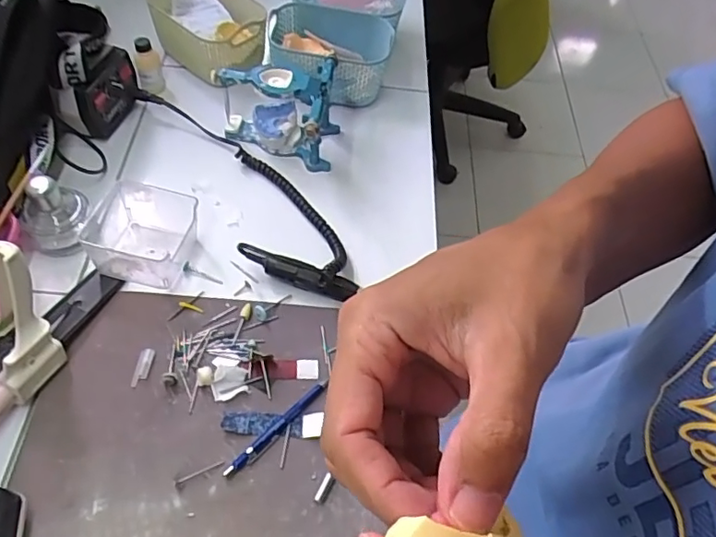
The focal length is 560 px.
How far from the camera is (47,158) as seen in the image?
0.620 m

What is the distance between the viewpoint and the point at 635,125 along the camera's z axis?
1.132 ft

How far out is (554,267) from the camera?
0.193m

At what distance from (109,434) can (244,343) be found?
15.0 centimetres

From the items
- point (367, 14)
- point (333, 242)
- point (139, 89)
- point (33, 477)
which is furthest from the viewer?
point (367, 14)

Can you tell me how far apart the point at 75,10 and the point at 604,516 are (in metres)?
0.763

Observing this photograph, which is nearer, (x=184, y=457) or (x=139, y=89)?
(x=184, y=457)

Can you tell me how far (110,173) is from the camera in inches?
27.44

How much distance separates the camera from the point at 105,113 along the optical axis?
703mm

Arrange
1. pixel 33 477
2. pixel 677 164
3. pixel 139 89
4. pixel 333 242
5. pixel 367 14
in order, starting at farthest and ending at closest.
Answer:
pixel 367 14
pixel 139 89
pixel 333 242
pixel 33 477
pixel 677 164

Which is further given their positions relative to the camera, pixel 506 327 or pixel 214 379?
pixel 214 379

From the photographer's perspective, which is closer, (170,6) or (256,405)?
(256,405)

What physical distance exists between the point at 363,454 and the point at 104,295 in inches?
19.55

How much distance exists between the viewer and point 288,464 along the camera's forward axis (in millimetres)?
513

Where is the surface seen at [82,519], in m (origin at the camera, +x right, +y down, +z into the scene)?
(-0.236, 0.215, 0.470)

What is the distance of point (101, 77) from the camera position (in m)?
0.677

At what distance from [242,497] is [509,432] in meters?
0.395

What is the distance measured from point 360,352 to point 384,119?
658 mm

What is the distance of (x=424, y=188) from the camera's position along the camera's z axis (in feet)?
2.342

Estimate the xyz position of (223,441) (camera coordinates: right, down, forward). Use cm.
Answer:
(-12.6, 16.2, 51.9)

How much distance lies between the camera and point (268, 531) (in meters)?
0.477

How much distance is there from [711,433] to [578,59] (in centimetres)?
280.2

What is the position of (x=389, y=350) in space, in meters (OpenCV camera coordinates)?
(0.011, 0.027, 0.186)
